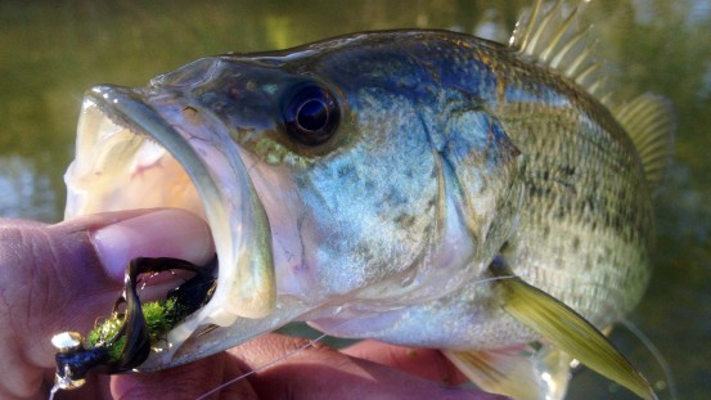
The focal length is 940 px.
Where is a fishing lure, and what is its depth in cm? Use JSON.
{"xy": [131, 323], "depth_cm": 24.1}
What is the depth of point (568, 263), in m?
0.357
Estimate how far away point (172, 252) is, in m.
0.266
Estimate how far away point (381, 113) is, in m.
0.285
